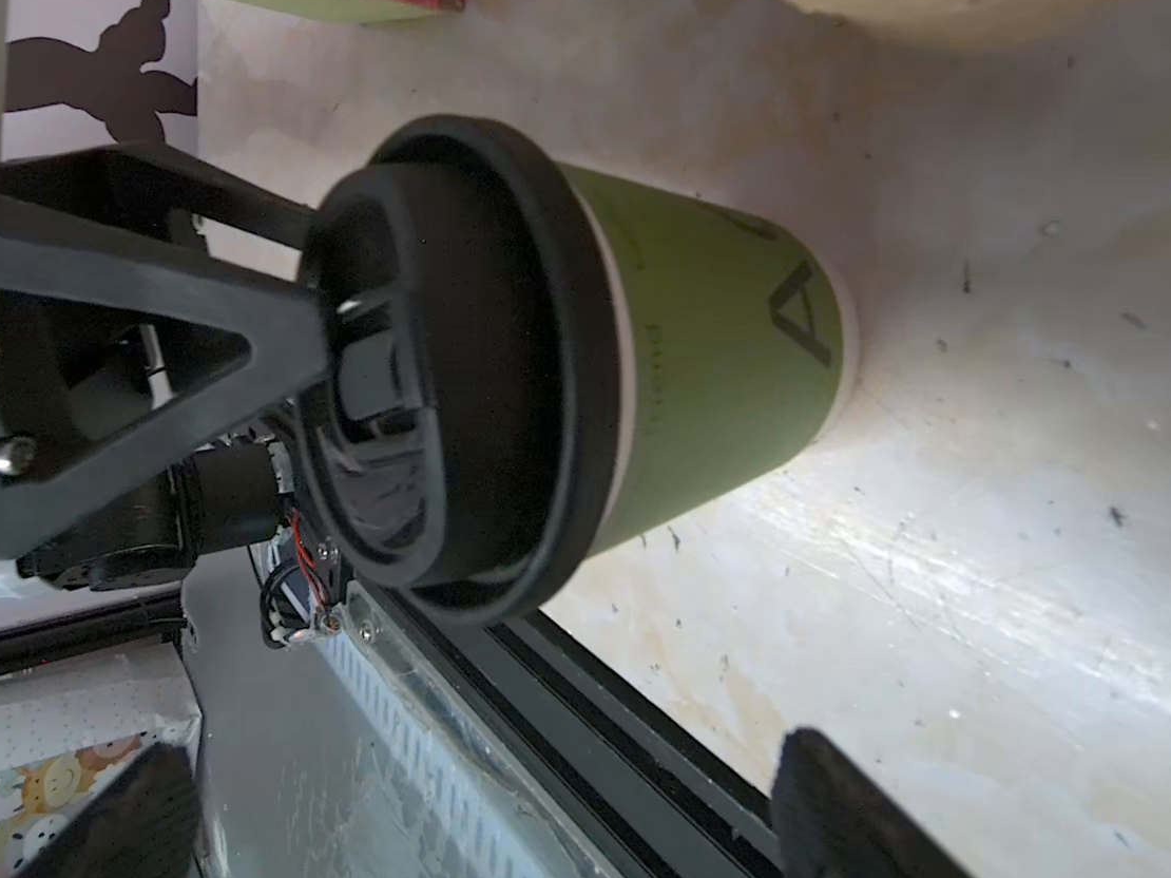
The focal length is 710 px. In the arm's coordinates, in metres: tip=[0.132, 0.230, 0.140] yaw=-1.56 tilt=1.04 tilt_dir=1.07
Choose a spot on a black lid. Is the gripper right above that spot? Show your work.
Black lid: at (458, 422)
Where the gripper would land: (926, 584)
Gap right in the image ≈ -0.009 m
Gap up in the image ≈ 0.043 m
Image right, in the arm's axes = (cos(yaw), sin(yaw)) = (cos(-1.56), sin(-1.56)) = (0.011, -1.000)
Image up, in the arm's axes = (-sin(yaw), cos(yaw)) = (1.000, 0.011)
Move = gap right · image right + gap up · image up = -0.009 · (0.011, -1.000) + 0.043 · (1.000, 0.011) = (0.043, 0.009) m
Goal = tip + move = (0.132, 0.230) + (0.043, 0.009) = (0.175, 0.239) m
Length of the move = √(0.043² + 0.009²) = 0.044 m
Lined up (within 0.02 m)? 0.044 ≥ 0.02, so no
